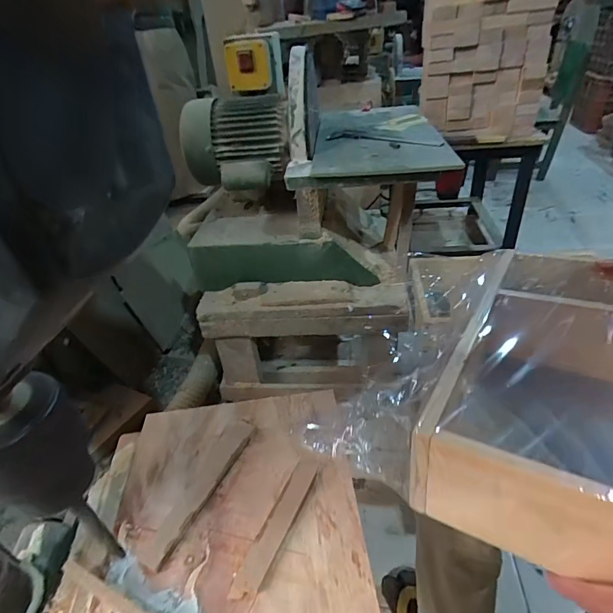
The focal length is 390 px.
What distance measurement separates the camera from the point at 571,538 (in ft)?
0.830

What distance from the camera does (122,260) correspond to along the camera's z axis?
3.724 ft

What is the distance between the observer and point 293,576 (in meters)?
0.347

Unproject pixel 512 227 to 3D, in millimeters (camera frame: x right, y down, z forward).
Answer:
(657, -253, 1257)

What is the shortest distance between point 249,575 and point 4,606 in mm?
236

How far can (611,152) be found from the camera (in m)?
2.135

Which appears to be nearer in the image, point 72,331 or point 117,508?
point 117,508

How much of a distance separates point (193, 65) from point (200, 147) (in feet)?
5.971

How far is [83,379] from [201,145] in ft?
2.203

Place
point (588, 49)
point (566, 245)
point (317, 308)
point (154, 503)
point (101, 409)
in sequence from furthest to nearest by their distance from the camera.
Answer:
point (588, 49) > point (566, 245) > point (101, 409) > point (317, 308) > point (154, 503)

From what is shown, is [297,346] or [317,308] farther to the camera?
[297,346]

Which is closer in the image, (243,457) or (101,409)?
(243,457)

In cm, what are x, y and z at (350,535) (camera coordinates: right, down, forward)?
(4.2, 21.6, 37.2)

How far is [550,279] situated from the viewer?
1.532 ft

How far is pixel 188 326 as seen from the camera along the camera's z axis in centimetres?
124.1

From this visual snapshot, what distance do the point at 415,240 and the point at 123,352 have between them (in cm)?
126.9

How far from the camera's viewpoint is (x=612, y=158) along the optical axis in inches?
83.58

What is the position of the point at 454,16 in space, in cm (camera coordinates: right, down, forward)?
(34.5, -67.8, 92.1)

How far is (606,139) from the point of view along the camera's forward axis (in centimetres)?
218.4

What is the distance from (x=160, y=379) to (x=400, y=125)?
0.896 m

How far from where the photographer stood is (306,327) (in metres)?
0.828

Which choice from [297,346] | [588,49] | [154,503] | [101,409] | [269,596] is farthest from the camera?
[588,49]

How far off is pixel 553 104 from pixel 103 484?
2.270 m
